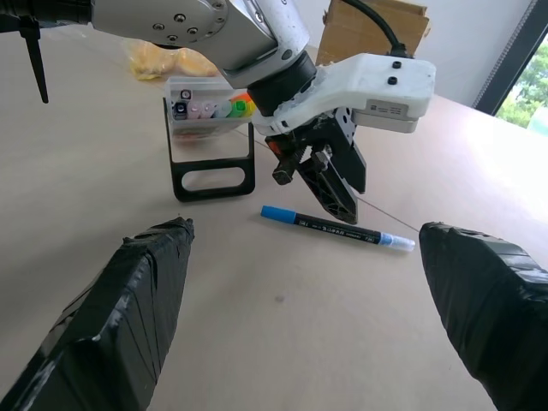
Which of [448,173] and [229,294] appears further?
[448,173]

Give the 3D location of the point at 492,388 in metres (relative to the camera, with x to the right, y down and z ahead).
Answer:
(0.046, 0.038, 0.068)

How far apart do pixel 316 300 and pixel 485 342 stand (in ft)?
0.579

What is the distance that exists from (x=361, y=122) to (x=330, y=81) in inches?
1.32

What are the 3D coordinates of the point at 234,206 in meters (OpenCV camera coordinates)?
(-0.031, 0.002, 0.302)

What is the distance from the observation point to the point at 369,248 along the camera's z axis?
0.284m

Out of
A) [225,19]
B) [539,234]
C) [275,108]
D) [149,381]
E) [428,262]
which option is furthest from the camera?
[539,234]

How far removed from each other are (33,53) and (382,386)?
0.285m

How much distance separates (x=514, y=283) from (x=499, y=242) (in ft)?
0.051

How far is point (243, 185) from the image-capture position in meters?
0.304

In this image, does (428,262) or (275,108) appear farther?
(275,108)

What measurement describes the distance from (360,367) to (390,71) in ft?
0.603

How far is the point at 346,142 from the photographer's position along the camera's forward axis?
23.5cm

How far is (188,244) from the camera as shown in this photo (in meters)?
0.100

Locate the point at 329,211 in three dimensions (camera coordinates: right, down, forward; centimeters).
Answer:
(4.8, 0.6, 27.1)

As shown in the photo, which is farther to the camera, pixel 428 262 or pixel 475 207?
pixel 475 207

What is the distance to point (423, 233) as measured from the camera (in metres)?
0.099

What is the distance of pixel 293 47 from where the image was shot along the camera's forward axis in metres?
0.206

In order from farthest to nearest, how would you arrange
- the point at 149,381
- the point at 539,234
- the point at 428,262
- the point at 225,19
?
the point at 539,234
the point at 225,19
the point at 428,262
the point at 149,381

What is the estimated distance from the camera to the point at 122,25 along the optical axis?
17.9 centimetres

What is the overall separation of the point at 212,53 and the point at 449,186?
295mm

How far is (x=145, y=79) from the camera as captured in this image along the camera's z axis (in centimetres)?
46.5

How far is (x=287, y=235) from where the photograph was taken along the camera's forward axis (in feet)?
0.935
